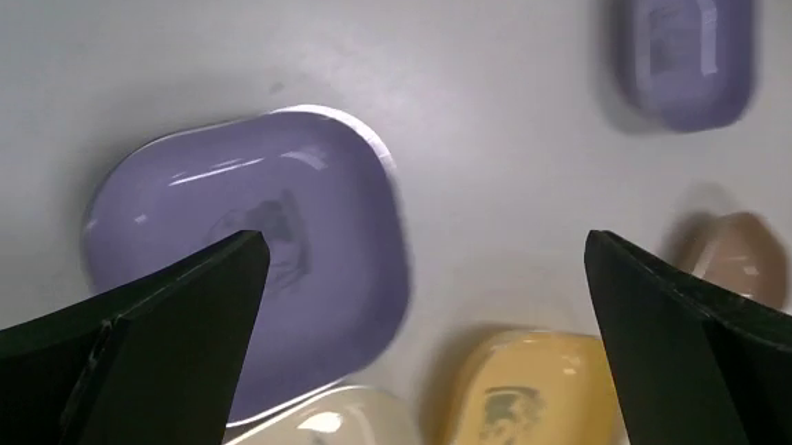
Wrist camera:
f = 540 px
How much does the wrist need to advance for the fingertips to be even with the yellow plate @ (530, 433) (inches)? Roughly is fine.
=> 1 inch.
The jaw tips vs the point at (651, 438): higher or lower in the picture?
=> The jaw tips are higher in the picture.
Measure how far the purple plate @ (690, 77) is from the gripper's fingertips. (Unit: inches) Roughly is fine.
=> 15 inches.
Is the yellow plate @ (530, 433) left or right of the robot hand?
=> Right.
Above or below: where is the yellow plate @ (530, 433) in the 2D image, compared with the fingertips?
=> The yellow plate @ (530, 433) appears below the fingertips in the 2D image.
